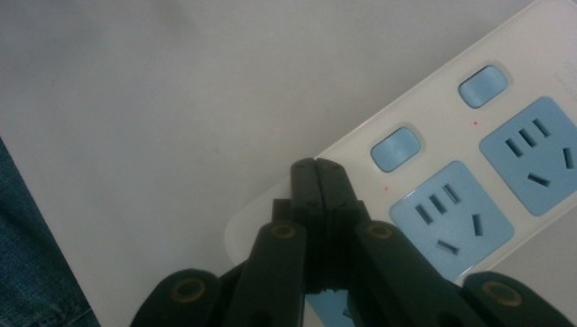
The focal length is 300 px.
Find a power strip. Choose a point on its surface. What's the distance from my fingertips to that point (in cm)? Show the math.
Where the fingertips would meet: at (311, 180), depth ≈ 11.2 cm
Power strip: at (459, 160), depth ≈ 11.0 cm
Ahead = object depth − fingertip depth = 11.0 − 11.2 = -0.2 cm
Right of the fingertips ≈ 5.5 cm
Down from the fingertips ≈ -0.8 cm
Distance = √(ahead² + right² + down²) = √((-0.2)² + 5.5² + (-0.8)²) = 5.6 cm
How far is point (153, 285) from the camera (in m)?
0.140
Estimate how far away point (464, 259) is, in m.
0.107
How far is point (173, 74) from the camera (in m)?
0.147
